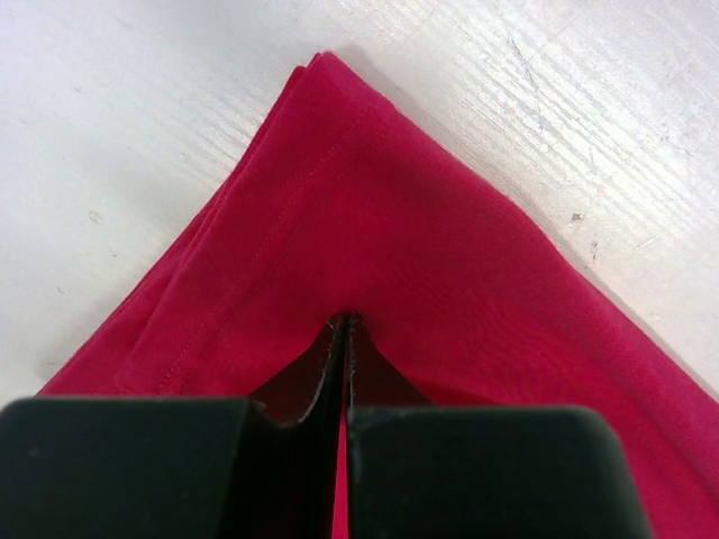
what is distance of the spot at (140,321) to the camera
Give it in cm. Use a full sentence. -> Relative to the camera, the spot at (140,321) sits at a depth of 15.6 cm.
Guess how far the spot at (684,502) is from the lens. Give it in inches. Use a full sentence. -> Relative to the camera, the spot at (684,502) sits at a depth of 6.1 in.
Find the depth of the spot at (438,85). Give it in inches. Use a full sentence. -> Along the camera's viewing axis, the spot at (438,85) is 4.7 in out.
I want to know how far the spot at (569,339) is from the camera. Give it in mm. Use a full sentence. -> The depth of the spot at (569,339) is 139 mm.
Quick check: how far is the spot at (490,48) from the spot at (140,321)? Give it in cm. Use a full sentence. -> The vector from the spot at (490,48) to the spot at (140,321) has a length of 14.3 cm.
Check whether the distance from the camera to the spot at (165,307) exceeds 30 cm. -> No.
